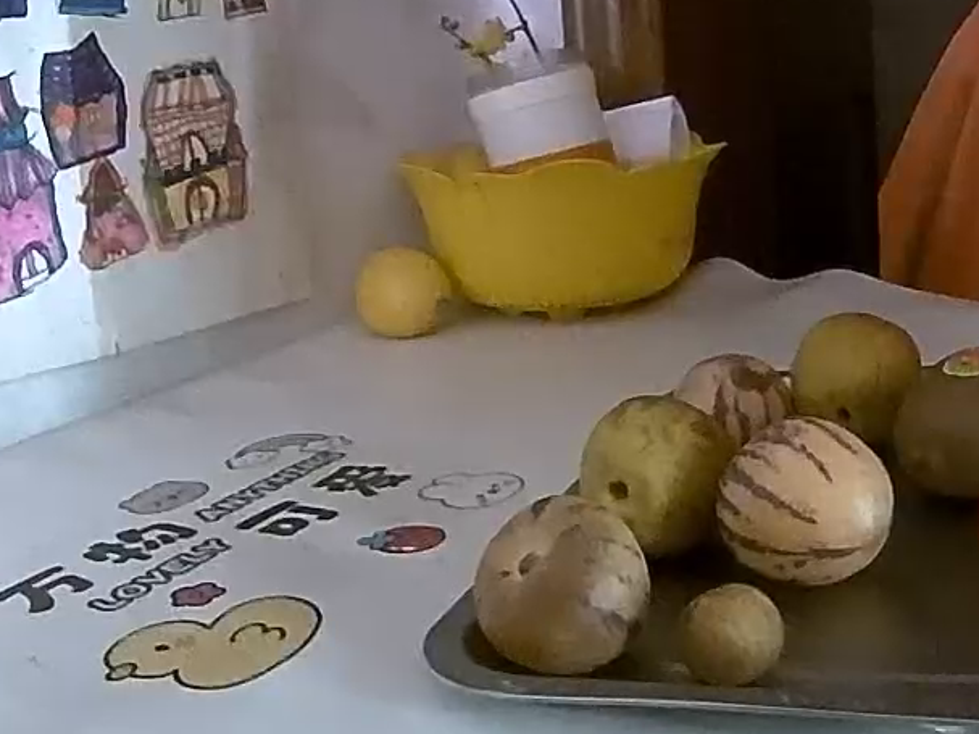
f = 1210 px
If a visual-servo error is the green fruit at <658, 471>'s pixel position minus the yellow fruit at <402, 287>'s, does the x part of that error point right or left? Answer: right
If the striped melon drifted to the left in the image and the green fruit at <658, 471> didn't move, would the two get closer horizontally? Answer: yes
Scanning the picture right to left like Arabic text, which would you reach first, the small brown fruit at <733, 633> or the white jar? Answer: the small brown fruit
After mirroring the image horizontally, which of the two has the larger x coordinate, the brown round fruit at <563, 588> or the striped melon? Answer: the brown round fruit
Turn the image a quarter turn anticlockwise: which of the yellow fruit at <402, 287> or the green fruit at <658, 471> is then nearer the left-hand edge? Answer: the yellow fruit
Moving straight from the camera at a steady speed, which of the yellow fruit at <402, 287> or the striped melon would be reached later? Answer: the yellow fruit
